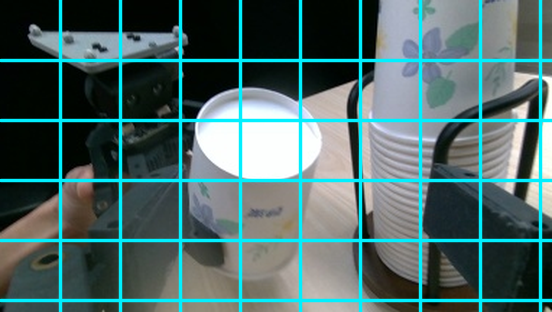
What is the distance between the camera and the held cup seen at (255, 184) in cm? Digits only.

11.8

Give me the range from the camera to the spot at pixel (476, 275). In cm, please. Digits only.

7.3

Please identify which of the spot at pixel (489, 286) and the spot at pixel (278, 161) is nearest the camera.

spot at pixel (489, 286)

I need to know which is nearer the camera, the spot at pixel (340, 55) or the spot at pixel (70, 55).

spot at pixel (70, 55)

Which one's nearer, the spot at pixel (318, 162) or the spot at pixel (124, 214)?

spot at pixel (124, 214)

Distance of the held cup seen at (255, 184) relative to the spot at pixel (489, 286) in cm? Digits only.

7.7

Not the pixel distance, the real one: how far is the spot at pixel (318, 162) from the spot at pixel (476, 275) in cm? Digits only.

29.3

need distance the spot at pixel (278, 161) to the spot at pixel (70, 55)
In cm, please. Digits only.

13.1

